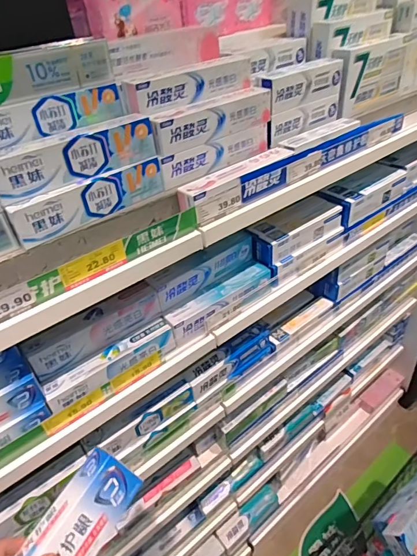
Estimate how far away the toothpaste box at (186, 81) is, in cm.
61.3
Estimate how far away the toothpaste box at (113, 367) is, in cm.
63.6
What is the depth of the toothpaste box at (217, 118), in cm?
61.9
